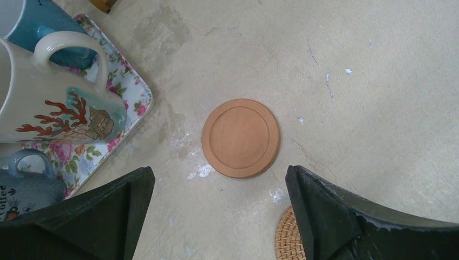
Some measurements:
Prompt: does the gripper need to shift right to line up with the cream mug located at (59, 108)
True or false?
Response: false

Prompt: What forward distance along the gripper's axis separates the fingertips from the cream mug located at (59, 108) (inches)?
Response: 3.3 in

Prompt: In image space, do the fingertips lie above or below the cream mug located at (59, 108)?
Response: below

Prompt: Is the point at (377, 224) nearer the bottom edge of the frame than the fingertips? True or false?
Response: true

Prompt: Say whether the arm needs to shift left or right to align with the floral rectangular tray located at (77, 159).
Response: left

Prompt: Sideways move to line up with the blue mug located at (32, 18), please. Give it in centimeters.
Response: left 21.1 cm

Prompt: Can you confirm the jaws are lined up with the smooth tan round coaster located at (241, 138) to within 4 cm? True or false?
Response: false

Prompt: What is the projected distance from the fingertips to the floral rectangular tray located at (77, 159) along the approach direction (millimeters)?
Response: 111 mm

